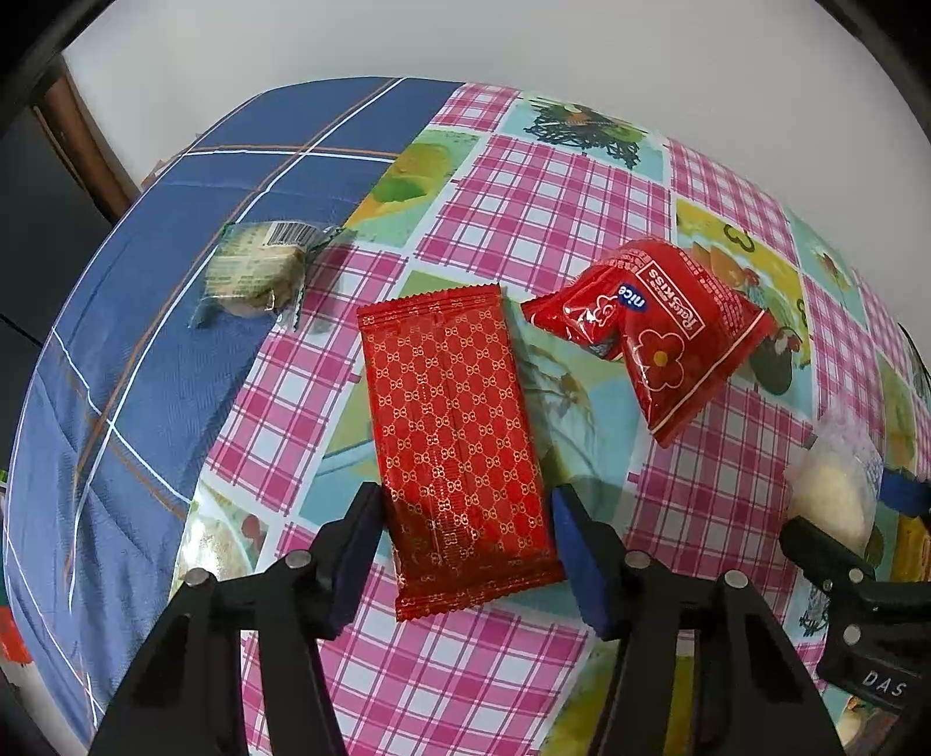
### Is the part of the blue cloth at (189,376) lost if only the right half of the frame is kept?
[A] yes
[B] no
[A]

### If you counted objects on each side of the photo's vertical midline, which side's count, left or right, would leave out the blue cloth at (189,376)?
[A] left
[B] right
[B]

